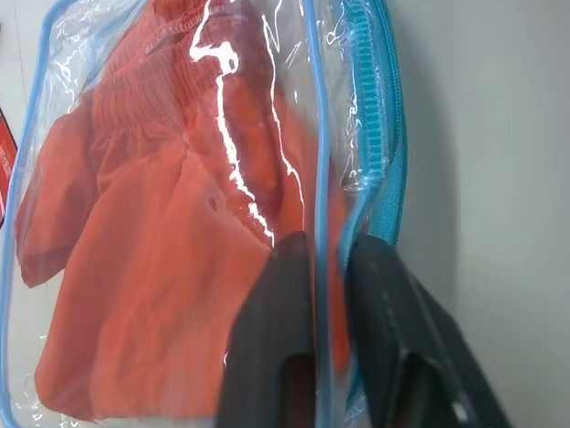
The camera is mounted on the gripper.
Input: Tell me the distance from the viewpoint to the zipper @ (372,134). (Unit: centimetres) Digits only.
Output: 10.7
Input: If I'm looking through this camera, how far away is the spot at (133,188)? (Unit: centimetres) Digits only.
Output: 14.8
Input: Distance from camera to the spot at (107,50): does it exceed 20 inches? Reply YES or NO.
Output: NO.
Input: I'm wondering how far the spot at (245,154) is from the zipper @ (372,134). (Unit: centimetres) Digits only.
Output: 4.1
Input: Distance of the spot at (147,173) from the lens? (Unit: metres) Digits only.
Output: 0.147
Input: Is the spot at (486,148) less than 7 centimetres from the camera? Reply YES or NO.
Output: NO.
